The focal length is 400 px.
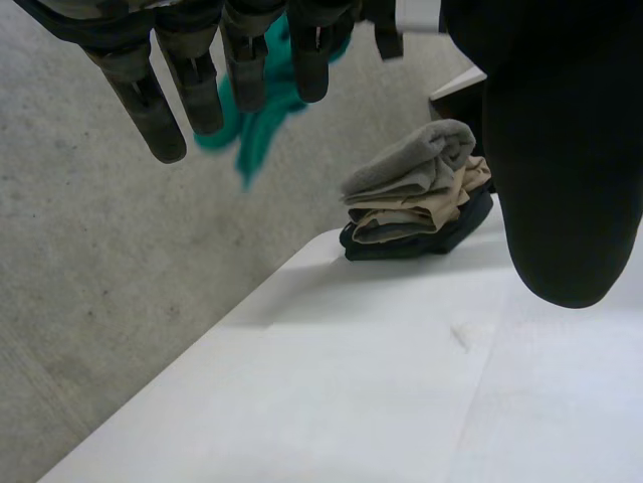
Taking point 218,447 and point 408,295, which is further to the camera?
point 408,295

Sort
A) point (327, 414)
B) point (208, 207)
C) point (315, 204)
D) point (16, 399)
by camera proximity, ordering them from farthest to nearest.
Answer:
point (315, 204), point (208, 207), point (16, 399), point (327, 414)

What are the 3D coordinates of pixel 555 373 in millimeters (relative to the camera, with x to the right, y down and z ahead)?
(193, 107, 325)

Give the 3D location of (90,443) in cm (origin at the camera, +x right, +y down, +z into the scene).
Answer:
(-33.6, 28.8, 56.8)

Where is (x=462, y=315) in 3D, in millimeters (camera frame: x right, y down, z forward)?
(161, 81, 452)

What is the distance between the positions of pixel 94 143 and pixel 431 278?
585mm

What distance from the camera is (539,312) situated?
1.315ft

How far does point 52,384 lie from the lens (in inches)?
22.35

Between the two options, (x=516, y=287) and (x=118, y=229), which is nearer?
(x=516, y=287)

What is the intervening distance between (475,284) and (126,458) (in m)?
0.49

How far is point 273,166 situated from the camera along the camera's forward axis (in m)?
0.96

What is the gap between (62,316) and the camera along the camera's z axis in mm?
588

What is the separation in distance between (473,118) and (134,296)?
1698mm

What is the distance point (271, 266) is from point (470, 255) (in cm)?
47.6

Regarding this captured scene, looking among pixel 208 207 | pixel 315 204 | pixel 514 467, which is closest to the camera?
pixel 514 467

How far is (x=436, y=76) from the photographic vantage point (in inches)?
70.53

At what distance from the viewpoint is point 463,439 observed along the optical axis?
310mm

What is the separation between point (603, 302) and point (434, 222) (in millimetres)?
246

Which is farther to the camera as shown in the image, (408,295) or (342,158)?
(342,158)

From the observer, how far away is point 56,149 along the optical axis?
0.61 meters

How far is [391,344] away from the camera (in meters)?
0.46

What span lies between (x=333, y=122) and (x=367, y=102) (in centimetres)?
22.6

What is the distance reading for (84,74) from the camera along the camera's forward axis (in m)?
0.66
